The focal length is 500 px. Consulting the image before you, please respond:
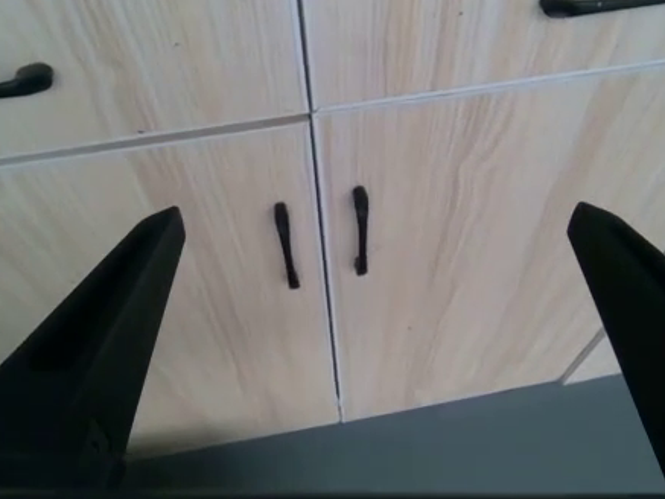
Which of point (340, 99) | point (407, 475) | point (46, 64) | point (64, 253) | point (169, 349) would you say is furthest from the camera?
point (407, 475)

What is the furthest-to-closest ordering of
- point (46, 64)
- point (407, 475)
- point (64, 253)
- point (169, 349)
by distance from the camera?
point (407, 475)
point (169, 349)
point (64, 253)
point (46, 64)

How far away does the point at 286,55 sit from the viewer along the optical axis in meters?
0.35

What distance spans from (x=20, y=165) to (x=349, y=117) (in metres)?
0.26

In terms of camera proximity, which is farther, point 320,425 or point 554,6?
point 320,425

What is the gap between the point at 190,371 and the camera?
0.74 m

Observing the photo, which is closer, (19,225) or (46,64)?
(46,64)

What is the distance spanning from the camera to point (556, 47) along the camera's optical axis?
386 millimetres

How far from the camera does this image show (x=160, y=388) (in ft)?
2.51

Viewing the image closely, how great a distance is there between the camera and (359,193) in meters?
0.46

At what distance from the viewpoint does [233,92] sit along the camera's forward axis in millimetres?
366

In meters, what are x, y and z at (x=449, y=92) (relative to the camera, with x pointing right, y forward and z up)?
(0.097, 0.406, 0.131)

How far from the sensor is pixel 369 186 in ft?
1.53

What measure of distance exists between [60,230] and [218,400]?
0.47 metres

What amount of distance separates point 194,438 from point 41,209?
2.113 feet

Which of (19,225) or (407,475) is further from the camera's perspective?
(407,475)

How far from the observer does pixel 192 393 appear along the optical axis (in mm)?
797

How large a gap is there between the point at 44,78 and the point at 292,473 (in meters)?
0.81

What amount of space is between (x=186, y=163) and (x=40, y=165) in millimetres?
110

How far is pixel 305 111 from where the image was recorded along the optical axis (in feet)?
1.31

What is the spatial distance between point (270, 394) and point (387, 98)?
0.59 meters

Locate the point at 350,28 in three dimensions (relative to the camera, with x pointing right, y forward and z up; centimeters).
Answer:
(1.3, 34.5, 15.6)

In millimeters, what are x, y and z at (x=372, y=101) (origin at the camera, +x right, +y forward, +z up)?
(32, 402, 121)
